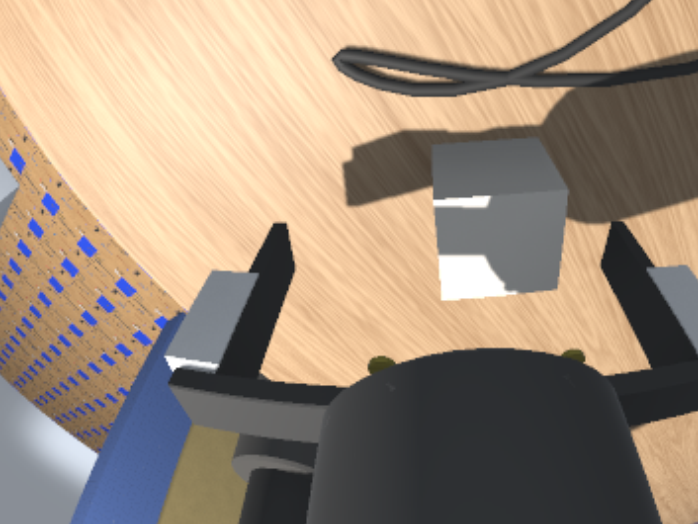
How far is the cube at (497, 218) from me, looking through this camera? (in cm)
11.8 cm
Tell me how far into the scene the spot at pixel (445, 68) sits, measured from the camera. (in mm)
125 mm
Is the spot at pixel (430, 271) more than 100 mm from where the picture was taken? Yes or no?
yes
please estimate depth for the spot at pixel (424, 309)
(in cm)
20.0 cm
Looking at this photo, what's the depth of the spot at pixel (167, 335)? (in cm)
157.0 cm
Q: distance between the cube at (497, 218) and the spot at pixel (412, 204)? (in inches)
2.0 in
